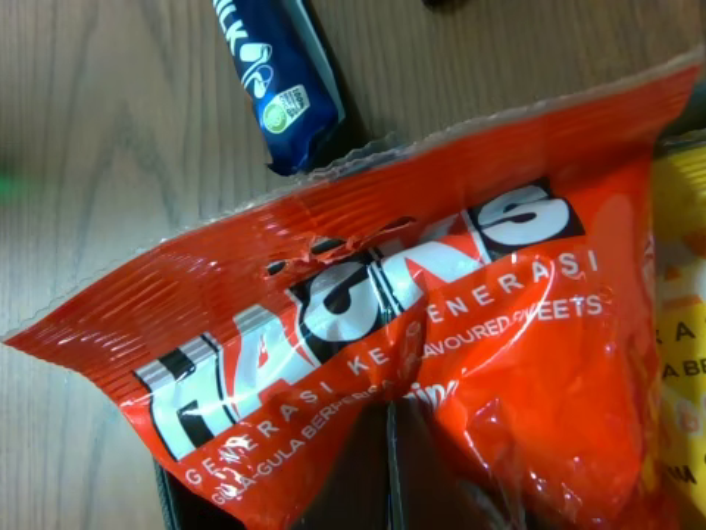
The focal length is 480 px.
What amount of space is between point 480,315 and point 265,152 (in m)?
0.135

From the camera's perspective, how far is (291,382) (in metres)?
0.094

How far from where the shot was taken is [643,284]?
3.21 inches

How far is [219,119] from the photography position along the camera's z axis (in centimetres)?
20.7

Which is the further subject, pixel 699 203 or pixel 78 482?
pixel 78 482

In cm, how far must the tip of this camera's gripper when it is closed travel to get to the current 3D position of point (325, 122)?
10.9

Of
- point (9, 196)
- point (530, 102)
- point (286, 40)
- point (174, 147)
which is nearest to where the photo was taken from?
point (530, 102)

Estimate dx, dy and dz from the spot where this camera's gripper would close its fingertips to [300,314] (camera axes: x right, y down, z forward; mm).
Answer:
(-16, -24, 2)

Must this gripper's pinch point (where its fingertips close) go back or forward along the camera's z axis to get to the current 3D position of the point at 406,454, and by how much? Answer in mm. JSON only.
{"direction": "back", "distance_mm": 25}

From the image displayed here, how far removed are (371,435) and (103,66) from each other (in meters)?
0.242

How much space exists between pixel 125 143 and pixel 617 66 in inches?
8.16

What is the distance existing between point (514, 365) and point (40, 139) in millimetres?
270

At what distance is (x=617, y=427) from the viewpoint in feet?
0.254

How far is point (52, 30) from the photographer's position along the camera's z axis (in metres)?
0.261

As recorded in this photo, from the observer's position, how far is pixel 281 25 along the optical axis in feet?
0.579

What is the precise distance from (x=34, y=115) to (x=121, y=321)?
0.726 feet

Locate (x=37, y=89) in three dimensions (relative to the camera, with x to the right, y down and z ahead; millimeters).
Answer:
(-167, -93, 261)

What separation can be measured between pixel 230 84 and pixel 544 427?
0.185m

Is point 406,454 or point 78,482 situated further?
point 78,482

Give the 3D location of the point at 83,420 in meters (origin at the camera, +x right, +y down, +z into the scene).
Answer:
(-0.121, 0.070, 0.222)

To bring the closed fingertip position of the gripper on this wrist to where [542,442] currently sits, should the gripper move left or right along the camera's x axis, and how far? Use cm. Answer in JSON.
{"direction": "right", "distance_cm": 2.7}

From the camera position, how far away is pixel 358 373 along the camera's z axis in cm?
9.2

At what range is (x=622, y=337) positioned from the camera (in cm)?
7.9

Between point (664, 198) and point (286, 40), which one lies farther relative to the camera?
point (286, 40)

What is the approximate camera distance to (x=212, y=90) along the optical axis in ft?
0.691

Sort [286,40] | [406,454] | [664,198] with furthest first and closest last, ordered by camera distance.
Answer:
1. [286,40]
2. [664,198]
3. [406,454]

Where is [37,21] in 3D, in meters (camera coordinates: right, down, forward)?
(-0.171, -0.133, 0.268)
